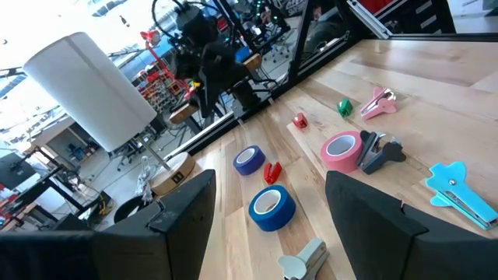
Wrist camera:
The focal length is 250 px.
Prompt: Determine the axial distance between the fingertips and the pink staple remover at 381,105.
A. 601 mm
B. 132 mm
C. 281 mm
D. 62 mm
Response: C

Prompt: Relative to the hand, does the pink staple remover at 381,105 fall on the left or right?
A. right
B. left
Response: A

